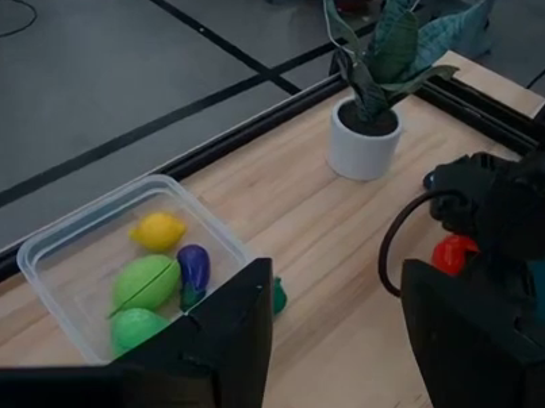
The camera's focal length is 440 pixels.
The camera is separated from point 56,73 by two hundred twenty-three centimetres.
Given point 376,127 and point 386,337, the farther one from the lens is point 376,127.
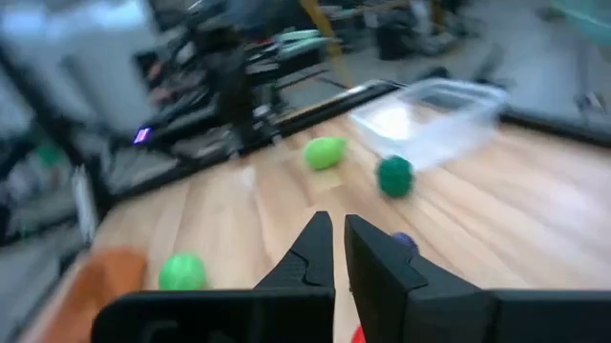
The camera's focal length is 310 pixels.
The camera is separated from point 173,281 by thirty-three centimetres.
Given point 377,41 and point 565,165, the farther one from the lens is point 377,41.
